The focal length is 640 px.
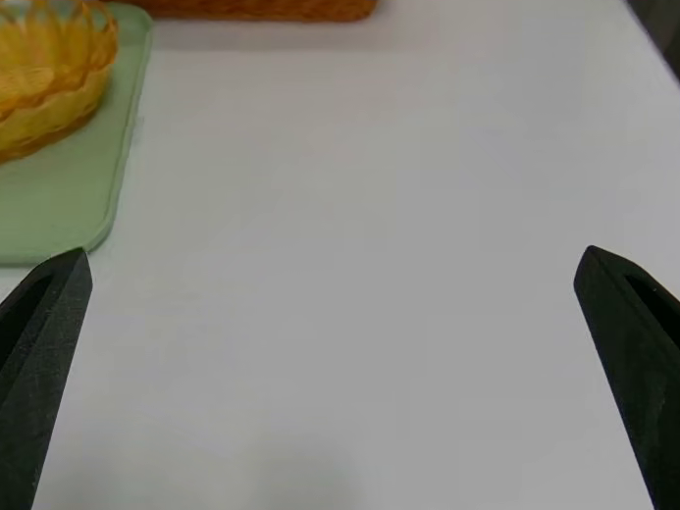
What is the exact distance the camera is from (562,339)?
0.341 metres

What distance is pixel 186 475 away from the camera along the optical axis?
272 mm

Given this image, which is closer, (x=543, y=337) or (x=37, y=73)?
(x=543, y=337)

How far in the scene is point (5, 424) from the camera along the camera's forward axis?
7.6cm

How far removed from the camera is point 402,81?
48.1 cm

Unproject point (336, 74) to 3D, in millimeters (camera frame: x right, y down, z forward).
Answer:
(-4, -133, 481)

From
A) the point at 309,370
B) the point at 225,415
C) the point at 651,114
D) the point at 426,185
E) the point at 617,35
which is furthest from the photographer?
the point at 617,35

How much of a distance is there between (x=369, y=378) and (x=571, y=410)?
0.098m

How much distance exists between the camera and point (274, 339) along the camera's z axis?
1.061 feet

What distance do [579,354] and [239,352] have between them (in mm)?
173

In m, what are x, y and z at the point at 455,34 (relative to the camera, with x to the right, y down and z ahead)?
(0.090, -0.174, 0.530)

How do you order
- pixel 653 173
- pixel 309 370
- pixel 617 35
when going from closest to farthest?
pixel 309 370
pixel 653 173
pixel 617 35

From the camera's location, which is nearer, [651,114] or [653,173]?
[653,173]

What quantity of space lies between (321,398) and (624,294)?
8.45 inches

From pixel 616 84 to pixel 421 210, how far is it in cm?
21.3

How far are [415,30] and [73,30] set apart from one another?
0.263 meters

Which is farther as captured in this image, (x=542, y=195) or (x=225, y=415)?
(x=542, y=195)

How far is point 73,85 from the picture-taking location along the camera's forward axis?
0.370 meters

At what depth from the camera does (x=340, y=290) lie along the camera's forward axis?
349mm

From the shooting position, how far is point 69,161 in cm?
39.2

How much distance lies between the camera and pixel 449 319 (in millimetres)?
343

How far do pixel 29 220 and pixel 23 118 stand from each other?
60 millimetres

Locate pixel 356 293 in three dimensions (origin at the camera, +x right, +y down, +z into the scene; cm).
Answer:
(0.8, 2.1, 34.8)
